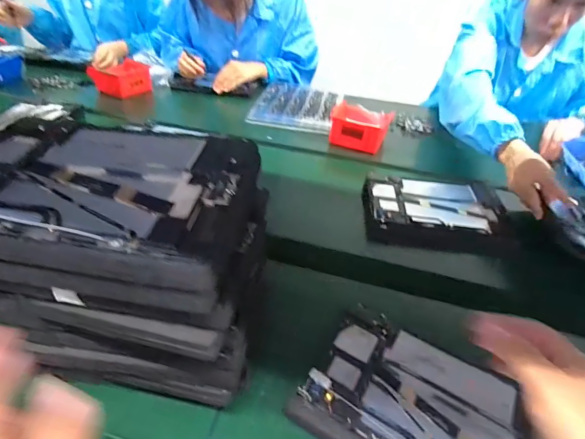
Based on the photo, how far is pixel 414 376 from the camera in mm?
429

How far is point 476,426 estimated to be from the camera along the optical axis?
387 mm

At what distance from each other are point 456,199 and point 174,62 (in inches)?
36.36

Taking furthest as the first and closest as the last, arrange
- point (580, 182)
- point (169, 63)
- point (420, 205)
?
point (169, 63) → point (580, 182) → point (420, 205)

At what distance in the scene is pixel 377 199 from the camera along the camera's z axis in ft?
2.192

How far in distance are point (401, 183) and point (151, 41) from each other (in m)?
1.028

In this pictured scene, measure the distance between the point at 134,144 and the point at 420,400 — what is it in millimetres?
390

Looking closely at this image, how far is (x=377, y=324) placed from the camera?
46.6 cm

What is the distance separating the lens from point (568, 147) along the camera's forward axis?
846 millimetres

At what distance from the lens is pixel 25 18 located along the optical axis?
1157mm

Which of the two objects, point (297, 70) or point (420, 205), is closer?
point (420, 205)

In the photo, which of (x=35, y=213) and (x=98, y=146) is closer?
(x=35, y=213)

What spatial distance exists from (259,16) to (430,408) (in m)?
1.084

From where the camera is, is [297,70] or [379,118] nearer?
[379,118]

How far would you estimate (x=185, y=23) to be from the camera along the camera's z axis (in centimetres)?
114.9

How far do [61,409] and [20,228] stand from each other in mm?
125

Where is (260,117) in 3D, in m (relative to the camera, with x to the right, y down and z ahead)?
(-0.083, -0.260, 0.942)

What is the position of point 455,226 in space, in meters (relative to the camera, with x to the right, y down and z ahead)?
(0.271, 0.011, 0.635)

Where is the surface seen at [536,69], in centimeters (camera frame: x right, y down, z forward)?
(62.0, -38.4, 98.2)

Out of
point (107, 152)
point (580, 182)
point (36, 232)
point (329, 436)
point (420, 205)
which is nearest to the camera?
point (36, 232)

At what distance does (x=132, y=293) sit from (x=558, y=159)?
949 millimetres

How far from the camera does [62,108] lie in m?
0.871

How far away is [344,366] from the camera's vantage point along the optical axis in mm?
423
